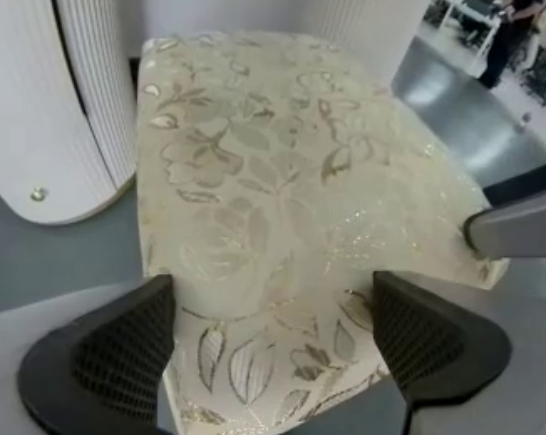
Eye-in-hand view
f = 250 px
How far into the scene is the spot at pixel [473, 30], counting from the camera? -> 314.5 centimetres
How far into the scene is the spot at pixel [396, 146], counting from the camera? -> 12.8 centimetres
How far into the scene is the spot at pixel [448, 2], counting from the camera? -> 317.1 centimetres
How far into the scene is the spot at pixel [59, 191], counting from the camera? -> 37.5 centimetres
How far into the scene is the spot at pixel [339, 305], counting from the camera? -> 9.9 centimetres
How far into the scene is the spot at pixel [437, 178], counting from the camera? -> 12.7 centimetres
